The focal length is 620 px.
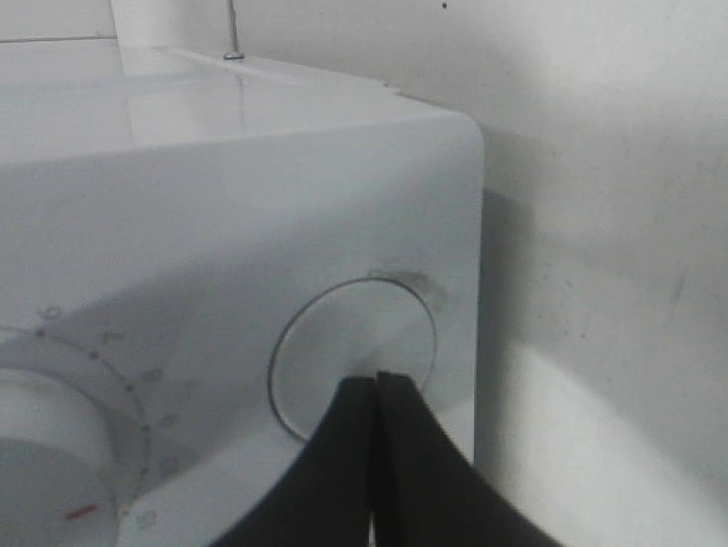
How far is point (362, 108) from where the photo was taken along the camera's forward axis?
0.125m

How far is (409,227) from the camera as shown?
4.64 inches

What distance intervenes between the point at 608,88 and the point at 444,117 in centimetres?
2.9

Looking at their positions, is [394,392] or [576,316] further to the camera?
[576,316]

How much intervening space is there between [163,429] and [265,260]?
1.34 inches

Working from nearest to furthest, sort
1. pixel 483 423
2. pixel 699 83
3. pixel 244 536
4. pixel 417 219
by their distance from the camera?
pixel 244 536, pixel 699 83, pixel 417 219, pixel 483 423

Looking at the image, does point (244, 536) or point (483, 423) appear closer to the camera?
point (244, 536)

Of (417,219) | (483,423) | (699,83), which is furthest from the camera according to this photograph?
(483,423)

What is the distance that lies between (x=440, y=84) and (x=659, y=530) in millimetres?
112

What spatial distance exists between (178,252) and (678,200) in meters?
0.081

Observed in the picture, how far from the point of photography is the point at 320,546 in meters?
0.066

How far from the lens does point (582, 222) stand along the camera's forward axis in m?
0.123

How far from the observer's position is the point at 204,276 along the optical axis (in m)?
0.103

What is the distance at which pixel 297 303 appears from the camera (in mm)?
113

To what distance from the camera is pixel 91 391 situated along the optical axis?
10.1 centimetres

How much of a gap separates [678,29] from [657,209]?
29mm

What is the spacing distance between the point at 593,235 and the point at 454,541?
74mm

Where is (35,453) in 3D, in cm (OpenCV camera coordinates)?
(-4.3, 2.4, 8.5)

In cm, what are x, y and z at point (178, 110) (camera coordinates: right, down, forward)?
(-3.9, -3.4, 13.0)

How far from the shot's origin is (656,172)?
0.105 m

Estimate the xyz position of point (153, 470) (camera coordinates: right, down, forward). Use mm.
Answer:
(-37, 34, 111)

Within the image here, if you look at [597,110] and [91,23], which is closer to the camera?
[597,110]

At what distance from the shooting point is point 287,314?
4.43 inches
